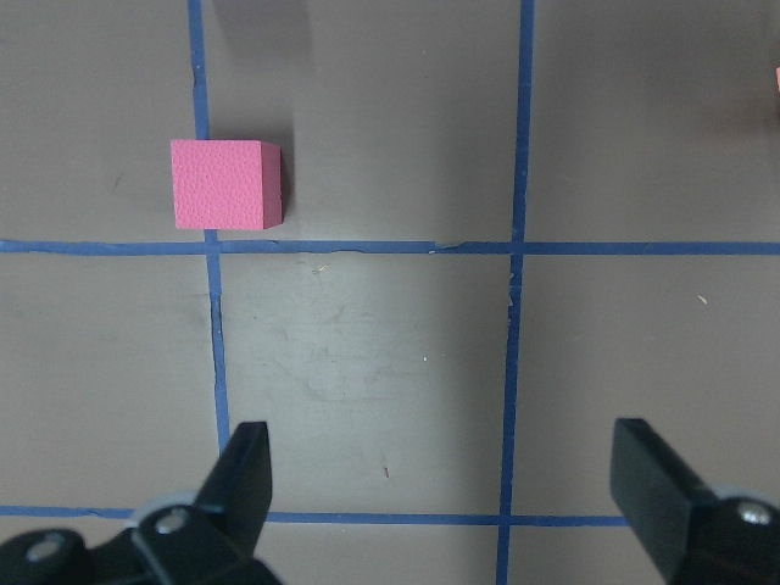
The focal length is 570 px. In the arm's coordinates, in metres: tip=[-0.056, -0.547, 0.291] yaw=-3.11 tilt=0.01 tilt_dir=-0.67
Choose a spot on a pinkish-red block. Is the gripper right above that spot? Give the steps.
Pinkish-red block: at (227, 184)
Where the gripper would land: (426, 265)
Error right in the picture: about -0.133 m
Error up in the picture: about 0.066 m
Picture right, in the arm's axes = (cos(yaw), sin(yaw)) = (cos(-3.11), sin(-3.11)) = (-1.000, -0.032)
Picture up, in the arm's axes = (-sin(yaw), cos(yaw)) = (0.032, -1.000)
Move = error right * picture right + error up * picture up = -0.133 * (-1.000, -0.032) + 0.066 * (0.032, -1.000) = (0.135, -0.062) m
New position = tip + move = (-0.056, -0.547) + (0.135, -0.062) = (0.079, -0.609) m
Distance to move = sqrt(0.135^2 + (-0.062)^2) = 0.149 m
Lined up (within 0.02 m)? 0.149 >= 0.02, so no
